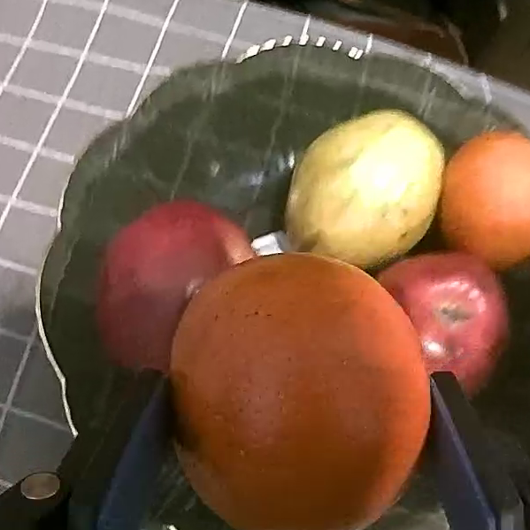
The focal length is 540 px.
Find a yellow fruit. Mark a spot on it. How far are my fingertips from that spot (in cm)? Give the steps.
Where the fingertips would meet: at (290, 381), depth ~ 13.1 cm
Yellow fruit: at (366, 183), depth ~ 22.0 cm
Ahead = object depth - fingertip depth = 22.0 - 13.1 = 8.9 cm
Right of the fingertips ~ 3.1 cm
Down from the fingertips ~ -5.8 cm
Straight-line distance = sqrt(ahead**2 + right**2 + down**2) = sqrt(8.9**2 + 3.1**2 + (-5.8)**2) = 11.1 cm
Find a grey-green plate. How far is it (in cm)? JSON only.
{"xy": [218, 135], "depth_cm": 27.4}
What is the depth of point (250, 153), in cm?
28.1
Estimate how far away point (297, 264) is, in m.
0.108
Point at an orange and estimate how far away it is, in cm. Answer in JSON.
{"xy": [499, 207], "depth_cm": 21.3}
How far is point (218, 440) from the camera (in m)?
0.092
